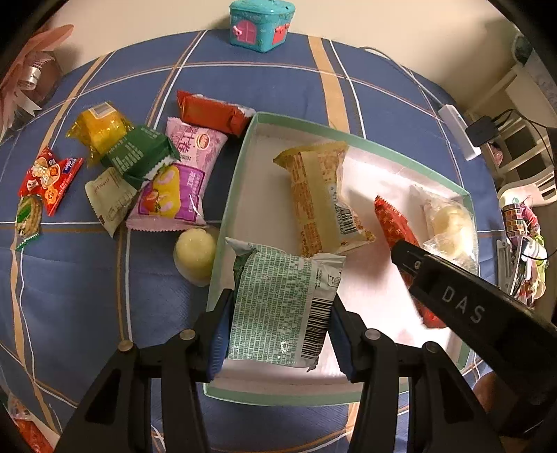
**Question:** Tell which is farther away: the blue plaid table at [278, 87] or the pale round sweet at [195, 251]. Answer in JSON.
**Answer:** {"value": "blue plaid table"}

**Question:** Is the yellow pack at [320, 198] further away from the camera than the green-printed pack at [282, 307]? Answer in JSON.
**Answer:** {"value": true}

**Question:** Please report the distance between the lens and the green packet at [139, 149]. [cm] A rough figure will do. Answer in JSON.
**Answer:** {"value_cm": 11}

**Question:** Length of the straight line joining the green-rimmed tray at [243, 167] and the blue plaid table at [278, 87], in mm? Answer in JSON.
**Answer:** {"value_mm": 134}

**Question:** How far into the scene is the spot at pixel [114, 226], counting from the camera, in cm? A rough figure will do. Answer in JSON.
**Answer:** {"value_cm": 14}

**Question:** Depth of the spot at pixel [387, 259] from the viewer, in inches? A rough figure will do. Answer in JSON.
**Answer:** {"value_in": 7}

